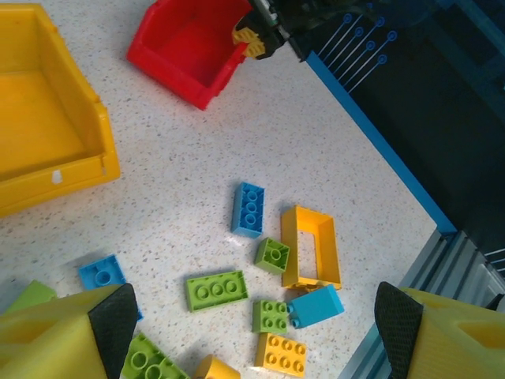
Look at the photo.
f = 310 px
Q: Sorting the green square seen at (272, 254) and the blue brick seen at (102, 272) by pixel x in descending order, which comes first, the green square or the blue brick seen at (102, 272)?
A: the green square
Q: A mislabeled point sits on the blue brick seen at (102, 272) although it was supposed to mark the blue lego seen at (318, 305). Is the mistake an offset to the right or left?
A: left
